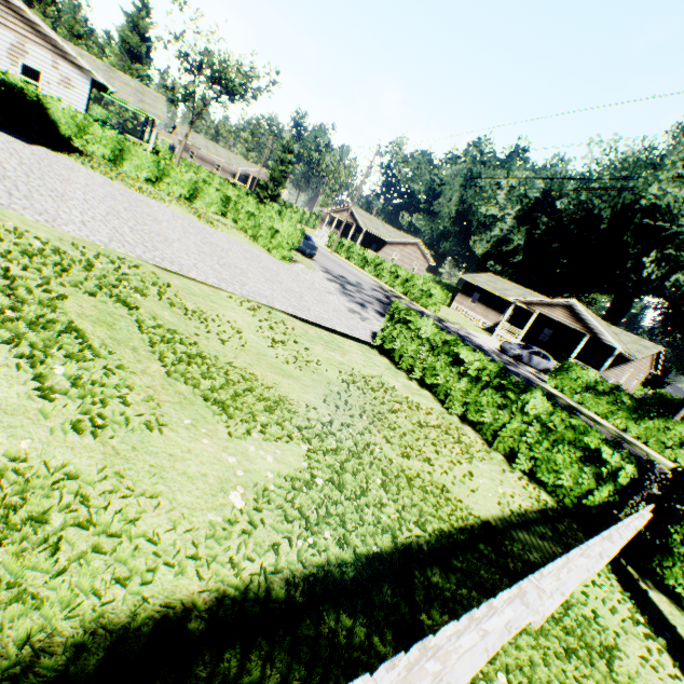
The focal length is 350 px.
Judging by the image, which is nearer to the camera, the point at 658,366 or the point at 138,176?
the point at 138,176

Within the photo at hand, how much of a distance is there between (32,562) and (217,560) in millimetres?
1071

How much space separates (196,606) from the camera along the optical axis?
2.21m

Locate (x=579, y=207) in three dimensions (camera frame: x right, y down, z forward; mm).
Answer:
(32257, -18236, 46905)

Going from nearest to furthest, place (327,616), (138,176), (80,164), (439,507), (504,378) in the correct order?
(327,616) → (439,507) → (504,378) → (80,164) → (138,176)

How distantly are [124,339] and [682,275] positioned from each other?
56.5 metres

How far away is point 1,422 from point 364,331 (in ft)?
38.8

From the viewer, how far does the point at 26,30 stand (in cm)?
1877

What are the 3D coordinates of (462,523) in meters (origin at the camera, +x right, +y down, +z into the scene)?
(1.77, 2.68, 5.10)

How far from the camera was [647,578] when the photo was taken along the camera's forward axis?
21.7 feet

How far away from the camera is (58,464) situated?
252 centimetres

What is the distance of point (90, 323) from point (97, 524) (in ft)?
7.80

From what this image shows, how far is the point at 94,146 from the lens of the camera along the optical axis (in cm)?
2045

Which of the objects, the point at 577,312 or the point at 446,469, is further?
the point at 577,312

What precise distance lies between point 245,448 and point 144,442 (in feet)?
3.57

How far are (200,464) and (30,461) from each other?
4.10 ft

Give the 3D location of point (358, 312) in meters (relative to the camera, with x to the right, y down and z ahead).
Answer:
(0.81, -1.45, 16.80)

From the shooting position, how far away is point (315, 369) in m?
7.68

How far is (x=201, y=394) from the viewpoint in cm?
427

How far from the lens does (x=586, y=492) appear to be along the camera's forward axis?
7315mm

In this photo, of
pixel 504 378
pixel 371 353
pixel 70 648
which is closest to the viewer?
pixel 70 648

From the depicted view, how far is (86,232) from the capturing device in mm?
7193
